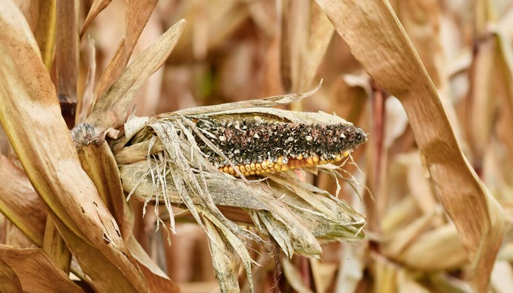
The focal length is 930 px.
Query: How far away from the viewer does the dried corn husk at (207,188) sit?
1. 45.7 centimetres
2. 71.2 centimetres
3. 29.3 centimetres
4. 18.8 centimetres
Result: 2. 71.2 centimetres
